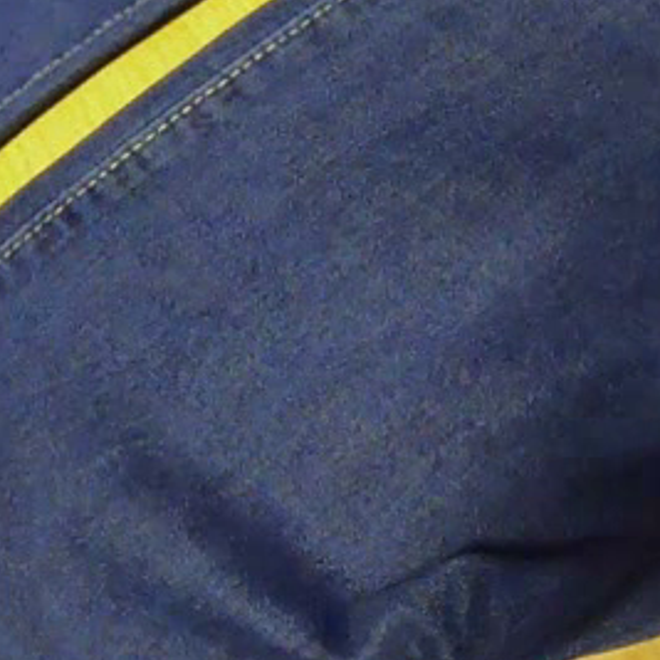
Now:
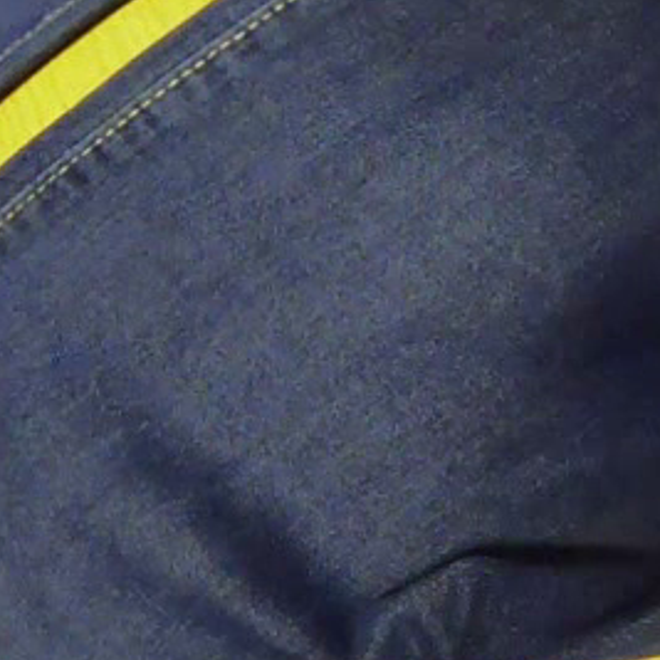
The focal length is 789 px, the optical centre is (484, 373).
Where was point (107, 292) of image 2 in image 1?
[100, 321]
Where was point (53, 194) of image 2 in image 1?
[49, 233]
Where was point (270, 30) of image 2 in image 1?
[251, 78]
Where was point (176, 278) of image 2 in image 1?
[166, 304]
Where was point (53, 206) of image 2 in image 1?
[48, 244]
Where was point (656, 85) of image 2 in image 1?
[598, 113]
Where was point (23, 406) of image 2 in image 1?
[19, 432]
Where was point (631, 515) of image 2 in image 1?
[606, 498]
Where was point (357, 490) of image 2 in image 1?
[344, 492]
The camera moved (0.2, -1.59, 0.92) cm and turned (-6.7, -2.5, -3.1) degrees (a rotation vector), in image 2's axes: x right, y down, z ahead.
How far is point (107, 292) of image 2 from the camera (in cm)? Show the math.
Match in image 1: (100, 321)
Lens distortion: too large to triangulate
Depth by eye ≈ 14.0 cm
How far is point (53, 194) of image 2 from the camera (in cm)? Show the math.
Match in image 1: (49, 233)
Lens distortion: too large to triangulate
Depth by eye ≈ 14.4 cm
